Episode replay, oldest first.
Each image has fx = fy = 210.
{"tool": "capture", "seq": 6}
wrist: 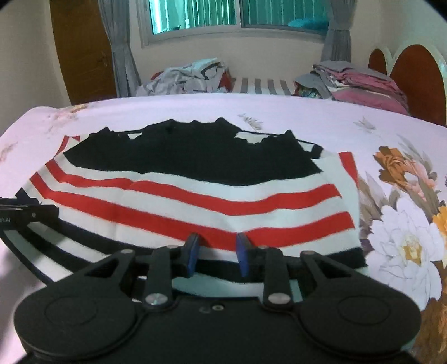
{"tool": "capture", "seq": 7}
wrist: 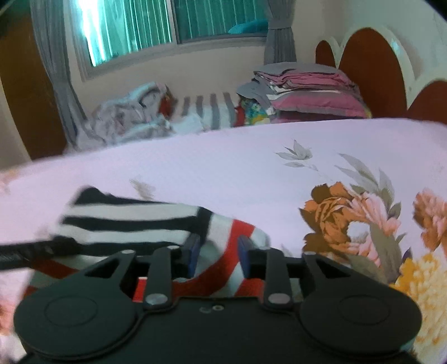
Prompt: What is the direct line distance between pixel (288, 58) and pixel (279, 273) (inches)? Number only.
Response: 70.3

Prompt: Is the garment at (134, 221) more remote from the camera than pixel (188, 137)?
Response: No

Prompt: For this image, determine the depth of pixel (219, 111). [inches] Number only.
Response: 48.7

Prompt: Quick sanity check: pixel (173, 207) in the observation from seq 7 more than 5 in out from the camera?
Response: Yes

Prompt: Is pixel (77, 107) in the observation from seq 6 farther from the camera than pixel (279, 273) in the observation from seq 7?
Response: Yes

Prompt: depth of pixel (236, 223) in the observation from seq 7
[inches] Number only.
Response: 7.4

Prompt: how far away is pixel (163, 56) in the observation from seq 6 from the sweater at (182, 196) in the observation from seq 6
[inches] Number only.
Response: 74.5

